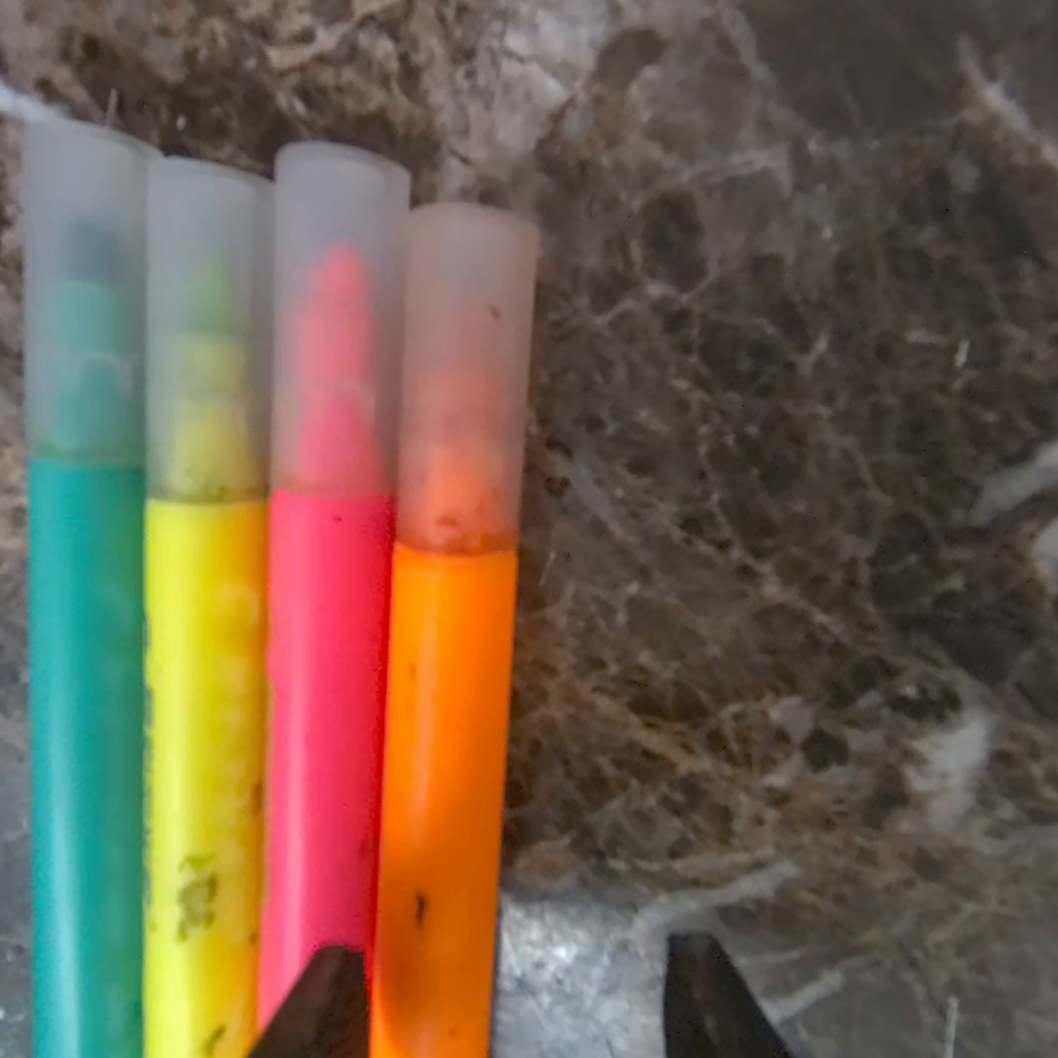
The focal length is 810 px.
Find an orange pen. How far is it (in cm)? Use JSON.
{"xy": [449, 838], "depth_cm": 9.7}
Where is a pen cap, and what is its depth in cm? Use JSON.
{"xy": [465, 508], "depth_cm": 9.3}
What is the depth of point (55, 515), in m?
0.097
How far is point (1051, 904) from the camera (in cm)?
10.3
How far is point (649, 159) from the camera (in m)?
0.096
